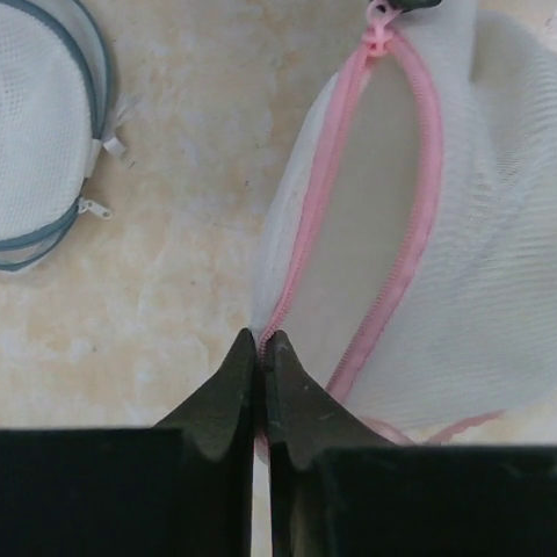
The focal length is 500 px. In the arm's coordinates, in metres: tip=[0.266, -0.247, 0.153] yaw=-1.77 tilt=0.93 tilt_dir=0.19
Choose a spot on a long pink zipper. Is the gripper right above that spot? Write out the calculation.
Long pink zipper: pixel (383, 41)
Spot straight below the gripper: (376, 306)
Gap right in the picture ≈ 0.034 m
Gap up in the picture ≈ 0.082 m
Picture right, in the arm's axes = (cos(yaw), sin(yaw)) = (cos(-1.77), sin(-1.77)) = (-0.198, -0.980)
Picture up, in the arm's axes = (-sin(yaw), cos(yaw)) = (0.980, -0.198)
Move = gap right × picture right + gap up × picture up = 0.034 × (-0.198, -0.980) + 0.082 × (0.980, -0.198) = (0.074, -0.050) m
Goal = tip + move = (0.266, -0.247) + (0.074, -0.050) = (0.340, -0.297) m
Distance to move = √(0.074² + (-0.050)²) = 0.089 m
Lined up (within 0.02 m)? 0.089 ≥ 0.02, so no
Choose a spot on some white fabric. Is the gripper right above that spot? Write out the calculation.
White fabric: pixel (536, 258)
Spot straight below the gripper: (376, 306)
Gap right in the picture ≈ 0.074 m
Gap up in the picture ≈ 0.026 m
Picture right, in the arm's axes = (cos(yaw), sin(yaw)) = (cos(-1.77), sin(-1.77)) = (-0.198, -0.980)
Picture up, in the arm's axes = (-sin(yaw), cos(yaw)) = (0.980, -0.198)
Move = gap right × picture right + gap up × picture up = 0.074 × (-0.198, -0.980) + 0.026 × (0.980, -0.198) = (0.011, -0.078) m
Goal = tip + move = (0.266, -0.247) + (0.011, -0.078) = (0.277, -0.325) m
Distance to move = √(0.011² + (-0.078)²) = 0.079 m
Lined up (within 0.02 m)? 0.079 ≥ 0.02, so no
